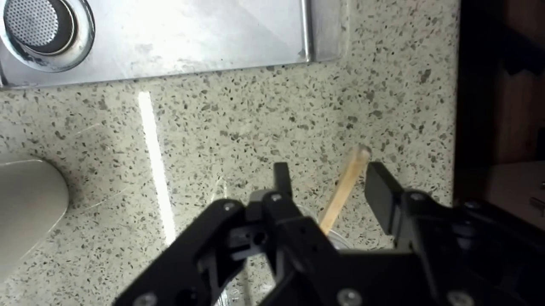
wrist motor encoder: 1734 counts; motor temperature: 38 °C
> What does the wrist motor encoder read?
The wrist motor encoder reads 1734 counts.
> Camera-to-pixel (7, 135) range? Give it in cm. Roughly is fine. Leave out the unit.
24
> Quick one: depth of the chopstick near (343, 191)? Give it in cm. Roughly is fine. Leave out the unit.
15
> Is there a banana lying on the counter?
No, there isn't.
> Now find how far the chopstick near (343, 191) is from pixel (22, 182). Give it in cm. Roughly is fine. Leave out the unit.
21
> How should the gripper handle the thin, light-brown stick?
Grip it gently across its narrow sides
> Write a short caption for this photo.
Robot gripper over a speckled countertop
> State how much farther from the camera pixel (59, 212) is than pixel (22, 182). Give it in cm. Roughly is fine. Leave out the unit.
3
